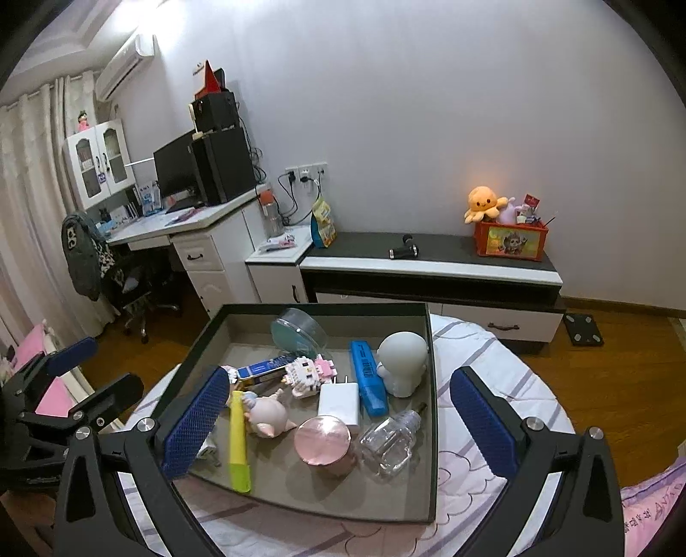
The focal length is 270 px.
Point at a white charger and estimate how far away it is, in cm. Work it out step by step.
Position in the image: (339, 403)
Opposite edges: (318, 405), (359, 405)
Size in pixels = 359 - 318 = 41 px
Real size ~ 3.9 cm
Depth = focal length * real size / size in pixels = 270 * 3.9 / 41 = 25.7 cm
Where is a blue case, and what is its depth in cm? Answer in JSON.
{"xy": [369, 377], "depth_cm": 26.5}
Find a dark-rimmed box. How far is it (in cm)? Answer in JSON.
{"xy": [432, 386], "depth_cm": 21.0}
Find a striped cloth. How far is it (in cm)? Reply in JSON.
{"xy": [472, 471], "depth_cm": 17.4}
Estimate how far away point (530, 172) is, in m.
0.896
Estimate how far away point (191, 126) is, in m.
1.275
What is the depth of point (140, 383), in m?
0.115
